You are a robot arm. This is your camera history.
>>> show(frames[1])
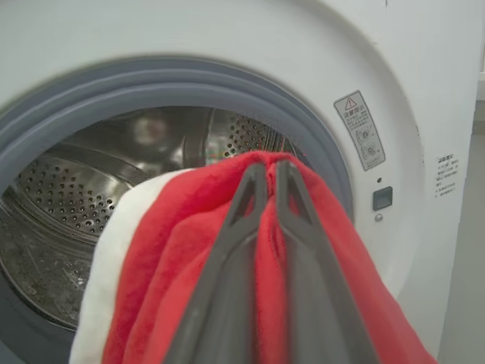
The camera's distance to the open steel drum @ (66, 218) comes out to 0.666 m.
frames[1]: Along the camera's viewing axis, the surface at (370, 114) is 0.295 m out.
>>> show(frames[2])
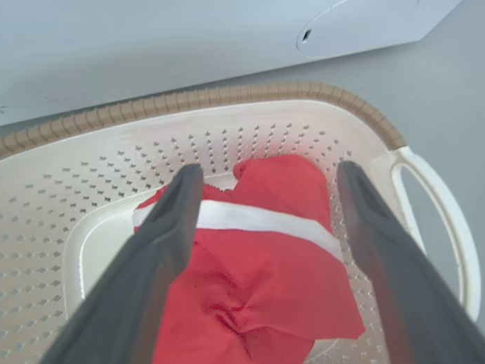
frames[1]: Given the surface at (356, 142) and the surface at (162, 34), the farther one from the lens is the surface at (356, 142).
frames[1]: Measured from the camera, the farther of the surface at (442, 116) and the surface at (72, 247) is the surface at (72, 247).
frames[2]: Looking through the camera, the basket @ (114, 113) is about 0.220 m away.
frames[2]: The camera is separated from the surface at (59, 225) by 0.295 m.
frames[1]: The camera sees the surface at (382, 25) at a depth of 0.240 m.
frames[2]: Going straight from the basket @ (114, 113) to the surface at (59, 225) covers 0.126 m.
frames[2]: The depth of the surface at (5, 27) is 0.215 m.
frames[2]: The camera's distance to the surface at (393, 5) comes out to 0.260 m.
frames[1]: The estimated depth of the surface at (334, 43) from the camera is 0.251 m.
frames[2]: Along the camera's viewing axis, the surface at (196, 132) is 0.257 m out.
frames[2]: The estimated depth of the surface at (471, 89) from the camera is 0.380 m.
